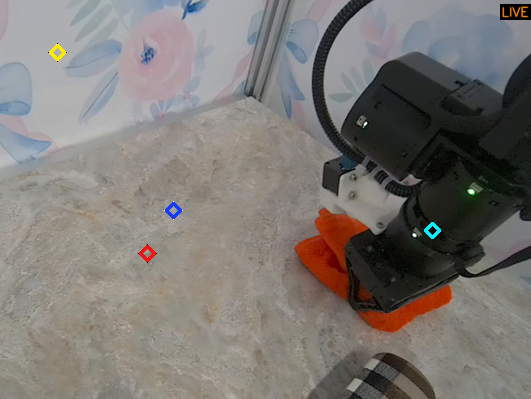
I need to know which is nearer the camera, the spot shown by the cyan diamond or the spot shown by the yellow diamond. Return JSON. {"answer": "spot shown by the cyan diamond"}
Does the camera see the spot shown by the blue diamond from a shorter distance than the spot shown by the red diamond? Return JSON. {"answer": false}
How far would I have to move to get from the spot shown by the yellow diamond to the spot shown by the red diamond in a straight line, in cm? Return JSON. {"answer_cm": 26.0}
